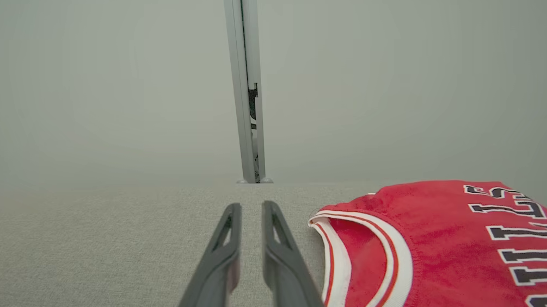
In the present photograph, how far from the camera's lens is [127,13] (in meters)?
0.628

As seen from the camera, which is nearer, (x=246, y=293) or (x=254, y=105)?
(x=246, y=293)

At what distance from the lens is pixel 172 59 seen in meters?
0.663

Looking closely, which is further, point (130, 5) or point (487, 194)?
point (130, 5)

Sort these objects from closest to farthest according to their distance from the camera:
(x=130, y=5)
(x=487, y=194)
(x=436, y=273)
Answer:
(x=436, y=273), (x=487, y=194), (x=130, y=5)

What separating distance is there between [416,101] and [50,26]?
90.0 centimetres

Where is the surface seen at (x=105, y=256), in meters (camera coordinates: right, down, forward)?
(-0.187, 0.114, 0.269)

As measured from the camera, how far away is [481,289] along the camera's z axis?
180mm

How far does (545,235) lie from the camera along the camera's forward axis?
20.1cm

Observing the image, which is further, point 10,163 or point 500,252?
point 10,163

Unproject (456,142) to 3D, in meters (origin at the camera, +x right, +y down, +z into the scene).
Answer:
(0.455, -0.026, 0.714)

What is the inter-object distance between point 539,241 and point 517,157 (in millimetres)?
673

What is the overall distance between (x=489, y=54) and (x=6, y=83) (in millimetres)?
1190

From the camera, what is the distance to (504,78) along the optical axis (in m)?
0.657

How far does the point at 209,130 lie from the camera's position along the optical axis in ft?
2.362

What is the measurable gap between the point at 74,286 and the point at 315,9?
2.170 ft

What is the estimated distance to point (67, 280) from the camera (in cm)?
23.6

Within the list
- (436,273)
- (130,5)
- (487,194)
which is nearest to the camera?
(436,273)

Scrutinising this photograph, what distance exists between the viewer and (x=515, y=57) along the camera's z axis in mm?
640

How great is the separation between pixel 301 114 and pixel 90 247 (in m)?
0.550

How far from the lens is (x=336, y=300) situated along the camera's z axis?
0.628 feet

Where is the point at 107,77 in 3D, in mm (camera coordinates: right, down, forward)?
(-425, -196, 671)

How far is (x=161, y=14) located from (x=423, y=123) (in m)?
0.674
